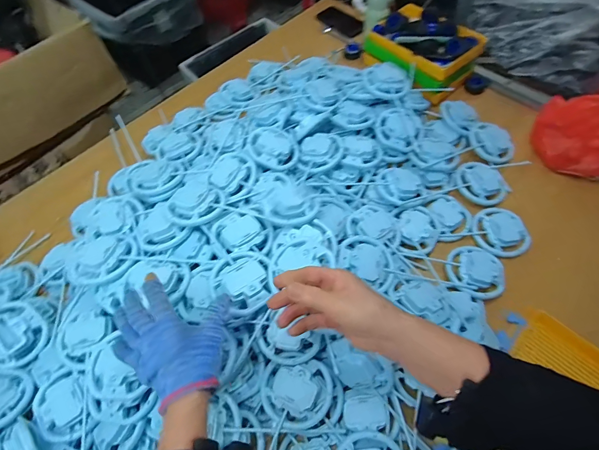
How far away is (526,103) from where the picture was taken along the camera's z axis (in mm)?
835

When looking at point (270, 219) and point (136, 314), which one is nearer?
point (136, 314)

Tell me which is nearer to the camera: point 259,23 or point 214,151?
point 214,151

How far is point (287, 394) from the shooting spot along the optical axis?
1.539 feet

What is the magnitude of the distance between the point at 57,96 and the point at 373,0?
1.03 meters

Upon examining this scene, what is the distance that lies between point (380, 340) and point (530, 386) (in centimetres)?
15.6

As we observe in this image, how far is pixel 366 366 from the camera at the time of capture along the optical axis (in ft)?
1.48

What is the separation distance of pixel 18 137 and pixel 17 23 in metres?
0.53

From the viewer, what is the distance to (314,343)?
0.48 meters

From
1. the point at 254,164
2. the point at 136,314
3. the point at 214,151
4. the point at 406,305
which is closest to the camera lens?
the point at 136,314

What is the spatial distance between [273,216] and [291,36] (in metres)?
0.77

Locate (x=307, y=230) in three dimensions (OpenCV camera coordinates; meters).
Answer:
(0.013, 0.009, 0.528)

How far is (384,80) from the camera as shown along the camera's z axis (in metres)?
0.73

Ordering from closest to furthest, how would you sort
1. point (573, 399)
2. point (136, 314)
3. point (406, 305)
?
1. point (573, 399)
2. point (136, 314)
3. point (406, 305)

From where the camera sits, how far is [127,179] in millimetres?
740

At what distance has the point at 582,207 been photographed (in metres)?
0.74

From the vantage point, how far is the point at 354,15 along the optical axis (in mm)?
1055

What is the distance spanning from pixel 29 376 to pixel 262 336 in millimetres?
402

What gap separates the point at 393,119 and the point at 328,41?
1.575ft

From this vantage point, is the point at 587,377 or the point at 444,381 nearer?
the point at 444,381

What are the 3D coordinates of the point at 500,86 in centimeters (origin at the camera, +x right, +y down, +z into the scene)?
(52.1, -35.8, 84.9)

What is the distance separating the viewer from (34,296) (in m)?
0.65

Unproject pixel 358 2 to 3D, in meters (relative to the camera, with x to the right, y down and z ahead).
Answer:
(0.193, -0.723, 1.079)
